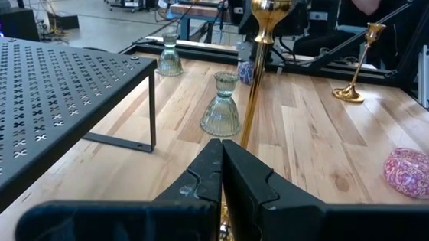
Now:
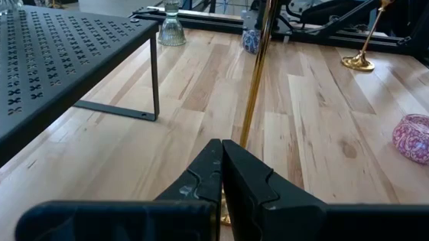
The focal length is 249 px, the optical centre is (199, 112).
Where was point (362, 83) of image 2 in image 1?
[352, 114]
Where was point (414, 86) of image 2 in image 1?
[402, 118]
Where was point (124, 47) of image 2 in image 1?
[124, 85]
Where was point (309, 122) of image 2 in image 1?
[302, 154]
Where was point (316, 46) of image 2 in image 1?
[309, 77]
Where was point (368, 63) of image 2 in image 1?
[358, 95]
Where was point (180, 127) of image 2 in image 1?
[176, 158]
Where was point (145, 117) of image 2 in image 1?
[142, 148]
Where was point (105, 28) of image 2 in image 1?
[106, 66]
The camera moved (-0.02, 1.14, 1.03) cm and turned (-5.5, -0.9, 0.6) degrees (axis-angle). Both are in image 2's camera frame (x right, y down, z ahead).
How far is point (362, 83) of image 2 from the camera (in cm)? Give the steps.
In image 1: (352, 114)
Lens distortion: small
Without the rotation = (352, 114) rotated by (5.5, 0.9, -0.6) degrees = (358, 88)
Shift in y = 88 - 83 = 5 px, too small to triangulate
Depth ≈ 48.1 cm
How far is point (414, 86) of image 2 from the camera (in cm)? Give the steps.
In image 1: (402, 118)
Lens distortion: small
Without the rotation = (402, 118) rotated by (5.5, 0.9, -0.6) degrees = (409, 92)
Shift in y = 92 - 86 = 6 px, too small to triangulate
Depth ≈ 47.8 cm
